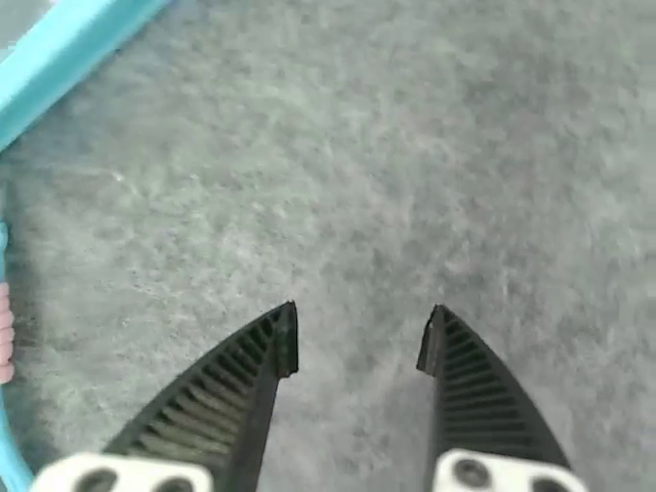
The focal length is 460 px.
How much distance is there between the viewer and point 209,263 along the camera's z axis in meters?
0.170

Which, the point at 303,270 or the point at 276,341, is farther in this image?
the point at 303,270

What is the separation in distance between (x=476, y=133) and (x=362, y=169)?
0.047 m

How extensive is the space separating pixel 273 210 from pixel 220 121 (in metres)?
0.038

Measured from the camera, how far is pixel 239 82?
173 millimetres

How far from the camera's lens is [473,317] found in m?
0.178

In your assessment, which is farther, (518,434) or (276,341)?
(276,341)

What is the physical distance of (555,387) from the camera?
180 mm

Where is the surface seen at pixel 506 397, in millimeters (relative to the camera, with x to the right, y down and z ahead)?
(35, 31, 95)

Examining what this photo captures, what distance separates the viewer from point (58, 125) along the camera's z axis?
16.5 cm

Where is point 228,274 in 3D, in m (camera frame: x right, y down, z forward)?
(-0.041, 0.010, 0.170)

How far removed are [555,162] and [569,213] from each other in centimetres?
2.1

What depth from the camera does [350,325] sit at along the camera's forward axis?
174 millimetres

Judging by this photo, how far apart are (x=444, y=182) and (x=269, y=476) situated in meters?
0.127

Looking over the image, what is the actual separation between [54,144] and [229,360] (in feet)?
0.379

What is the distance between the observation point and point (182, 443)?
0.268ft

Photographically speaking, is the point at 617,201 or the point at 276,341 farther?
the point at 617,201

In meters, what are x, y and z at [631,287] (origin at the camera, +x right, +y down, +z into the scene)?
(0.118, 0.016, 0.186)

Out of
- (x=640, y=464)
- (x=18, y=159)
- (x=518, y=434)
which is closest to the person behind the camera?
(x=518, y=434)

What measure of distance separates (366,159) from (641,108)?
11.6cm

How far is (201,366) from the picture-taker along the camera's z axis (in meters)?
0.102

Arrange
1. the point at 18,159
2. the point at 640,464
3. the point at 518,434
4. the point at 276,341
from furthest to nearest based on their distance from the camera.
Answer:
the point at 640,464, the point at 18,159, the point at 276,341, the point at 518,434

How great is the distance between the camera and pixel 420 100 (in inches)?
7.08
